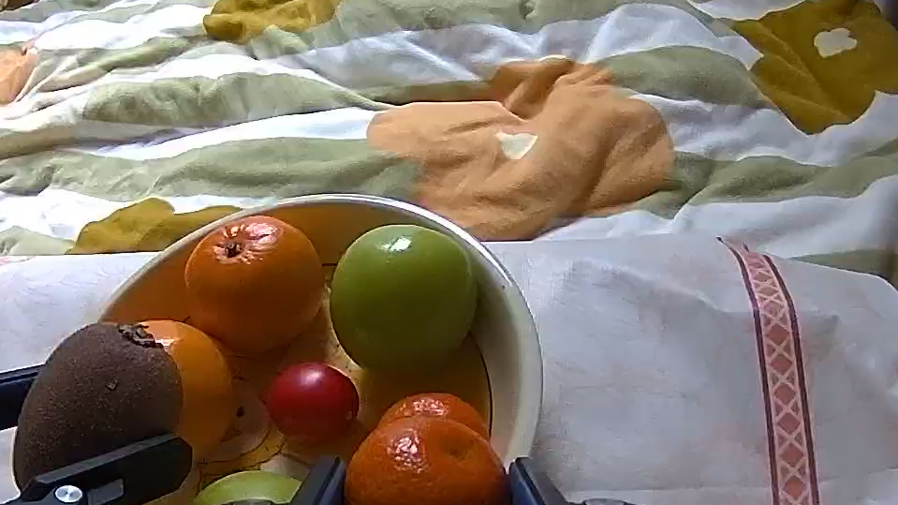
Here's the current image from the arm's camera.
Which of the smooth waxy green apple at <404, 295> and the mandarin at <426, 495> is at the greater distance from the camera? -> smooth waxy green apple
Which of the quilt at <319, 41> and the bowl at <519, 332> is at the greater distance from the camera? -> quilt
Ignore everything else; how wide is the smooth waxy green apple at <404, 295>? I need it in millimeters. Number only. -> 55
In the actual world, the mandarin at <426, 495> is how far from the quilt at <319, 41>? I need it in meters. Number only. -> 0.752
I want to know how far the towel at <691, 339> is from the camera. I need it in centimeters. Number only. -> 26.1
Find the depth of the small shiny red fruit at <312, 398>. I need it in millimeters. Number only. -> 245
